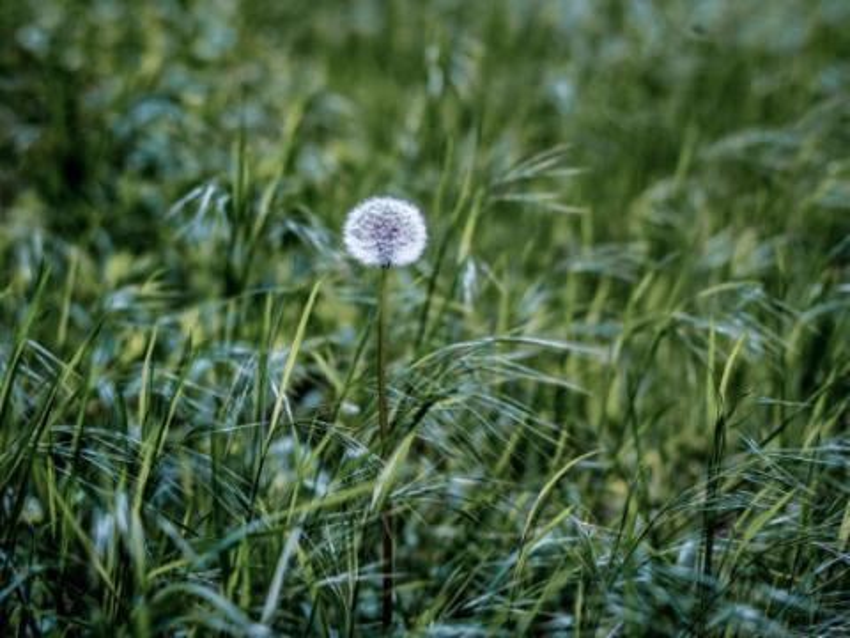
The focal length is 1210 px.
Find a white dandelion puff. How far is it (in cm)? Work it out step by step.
Position in the image: (385, 233)
Endpoints: (344, 229), (427, 234)
Size in the image = sqrt((427 - 344)**2 + (234 - 229)**2) = 83 px
Physical size ~ 4.5 cm
Distance = focal length * physical size / size in the image = 1210 * 4.5 / 83 = 65.6 cm
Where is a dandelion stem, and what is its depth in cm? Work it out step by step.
Position in the image: (385, 451)
Endpoints: (381, 270), (388, 628)
Size in the image = sqrt((388 - 381)**2 + (628 - 270)**2) = 358 px
Physical size ~ 18.9 cm
Distance = focal length * physical size / size in the image = 1210 * 18.9 / 358 = 63.9 cm
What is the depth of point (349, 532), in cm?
65.1
